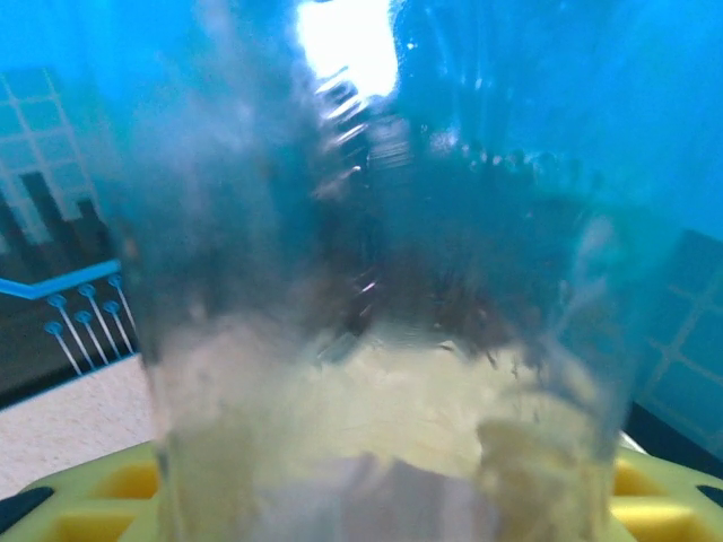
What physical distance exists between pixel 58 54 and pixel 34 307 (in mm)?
312

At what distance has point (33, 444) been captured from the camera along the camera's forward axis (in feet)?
1.801

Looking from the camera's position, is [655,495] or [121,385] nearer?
[655,495]

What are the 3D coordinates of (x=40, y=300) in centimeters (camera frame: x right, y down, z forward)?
(-41.8, 3.3, 56.6)

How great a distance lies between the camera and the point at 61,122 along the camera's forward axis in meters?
0.487

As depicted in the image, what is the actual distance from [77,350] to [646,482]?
727 mm

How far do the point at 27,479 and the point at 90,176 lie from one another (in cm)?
36.4

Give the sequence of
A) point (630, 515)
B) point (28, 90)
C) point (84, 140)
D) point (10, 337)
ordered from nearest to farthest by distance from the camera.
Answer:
point (630, 515)
point (28, 90)
point (84, 140)
point (10, 337)

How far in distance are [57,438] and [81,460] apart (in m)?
0.054

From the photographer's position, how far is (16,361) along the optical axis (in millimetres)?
585

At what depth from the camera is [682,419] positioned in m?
0.236

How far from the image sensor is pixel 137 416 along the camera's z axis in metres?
0.584

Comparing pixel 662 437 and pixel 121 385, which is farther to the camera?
pixel 121 385

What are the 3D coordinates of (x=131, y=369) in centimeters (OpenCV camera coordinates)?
(-34.1, 13.9, 64.6)

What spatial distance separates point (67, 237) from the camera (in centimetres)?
54.8

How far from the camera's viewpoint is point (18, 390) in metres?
0.605

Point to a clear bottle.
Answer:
(373, 283)

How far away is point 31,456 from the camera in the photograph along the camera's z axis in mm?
537
